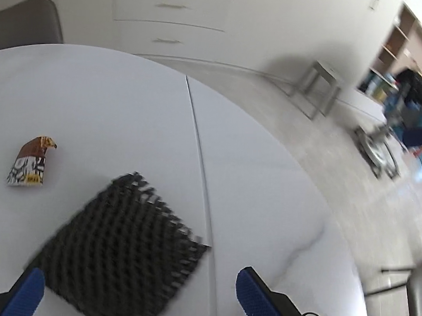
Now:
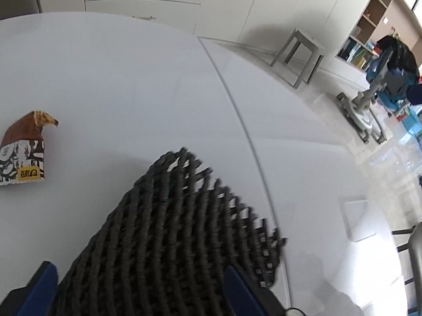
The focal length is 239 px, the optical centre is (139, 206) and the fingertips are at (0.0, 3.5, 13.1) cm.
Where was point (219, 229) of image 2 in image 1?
[150, 231]
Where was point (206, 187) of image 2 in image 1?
[148, 200]
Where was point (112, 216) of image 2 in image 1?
[76, 212]
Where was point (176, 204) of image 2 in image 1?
[120, 210]
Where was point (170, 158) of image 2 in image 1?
[125, 178]
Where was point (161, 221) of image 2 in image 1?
[106, 217]
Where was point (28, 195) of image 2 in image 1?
[29, 195]
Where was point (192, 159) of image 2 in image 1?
[141, 180]
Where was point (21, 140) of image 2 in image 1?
[30, 156]
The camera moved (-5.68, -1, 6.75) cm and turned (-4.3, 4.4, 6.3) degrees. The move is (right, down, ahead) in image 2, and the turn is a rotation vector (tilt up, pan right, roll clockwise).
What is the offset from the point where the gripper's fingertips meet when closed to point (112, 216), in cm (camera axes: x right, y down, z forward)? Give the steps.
Match in image 1: (76, 212)
Lens distortion: small
With the camera's turn undone = (76, 212) rotated by (4.3, -4.4, -6.3) degrees = (56, 202)
Parallax in x = 56 − 112 = -56 px
Pixels from centre = 56 − 139 = -83 px
Depth = (focal length × move right − pixels from centre × move ahead) / parallax = (239 × (-5.68) − (-83) × 6.75) / (-56) = (-1357.52 − (-560.25)) / (-56) = -797.27 / (-56) = 14.2 cm
Right of the camera = (x − centre x) × depth / focal length = (112 − 139) × 14.2 / 239 = -1.6 cm
Down from the camera = (y − centre y) × depth / focal length = (216 − 206) × 14.2 / 239 = 0.6 cm
From the fingertips = (right, down, depth) − fingertips = (-1.6, 0.6, 14.2) − (0.0, 3.5, 13.1) = (-1.6, -2.9, 1.1) cm
Would closing now pinch that exact spot? no
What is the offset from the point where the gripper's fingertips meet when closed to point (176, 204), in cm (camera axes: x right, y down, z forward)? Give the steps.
Match in image 1: (120, 210)
Lens distortion: small
With the camera's turn undone = (120, 210) rotated by (4.3, -4.4, -6.3) degrees = (101, 195)
Parallax in x = 101 − 176 = -75 px
Pixels from centre = 101 − 139 = -38 px
Depth = (focal length × move right − pixels from centre × move ahead) / parallax = (239 × (-5.68) − (-38) × 6.75) / (-75) = (-1357.52 − (-256.5)) / (-75) = -1101.02 / (-75) = 14.7 cm
Right of the camera = (x − centre x) × depth / focal length = (176 − 139) × 14.7 / 239 = 2.3 cm
Down from the camera = (y − centre y) × depth / focal length = (204 − 206) × 14.7 / 239 = -0.1 cm
From the fingertips = (right, down, depth) − fingertips = (2.3, -0.1, 14.7) − (0.0, 3.5, 13.1) = (2.3, -3.6, 1.6) cm
Would closing now pinch that exact spot? no
